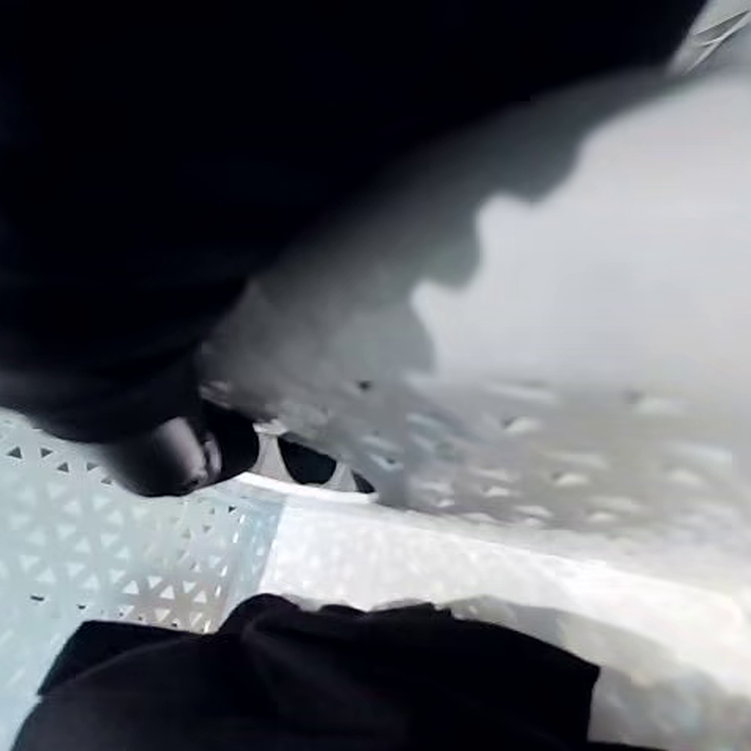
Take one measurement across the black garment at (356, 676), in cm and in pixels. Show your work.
True size: about 19.4 cm
Edge pixels: (48, 676), (597, 676)
Size in pixels = 597 - 48 = 549 px
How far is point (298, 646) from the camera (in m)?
0.171
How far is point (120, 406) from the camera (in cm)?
8.0
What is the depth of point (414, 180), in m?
0.065
